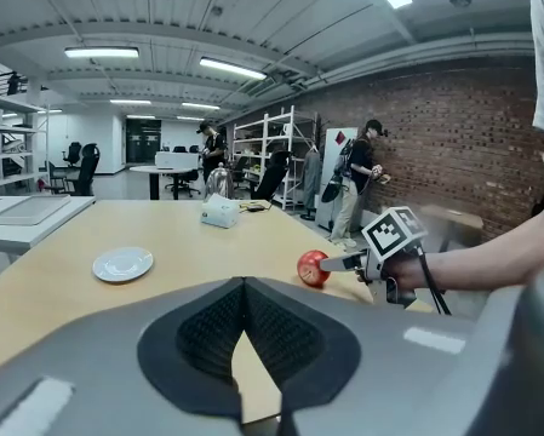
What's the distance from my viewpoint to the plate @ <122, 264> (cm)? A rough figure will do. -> Somewhere near 36cm.
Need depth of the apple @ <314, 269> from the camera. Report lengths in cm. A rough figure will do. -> Depth: 41cm.
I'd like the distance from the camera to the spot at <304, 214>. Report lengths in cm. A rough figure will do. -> The camera is 338cm from the spot at <304, 214>.
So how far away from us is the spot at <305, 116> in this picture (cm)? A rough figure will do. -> 320cm from the camera.
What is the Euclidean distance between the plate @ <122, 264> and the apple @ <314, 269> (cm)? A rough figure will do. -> 46cm
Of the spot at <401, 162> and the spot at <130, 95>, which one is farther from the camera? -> The spot at <130, 95> sits farther back.
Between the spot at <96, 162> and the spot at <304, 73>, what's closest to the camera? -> The spot at <96, 162> sits closer.
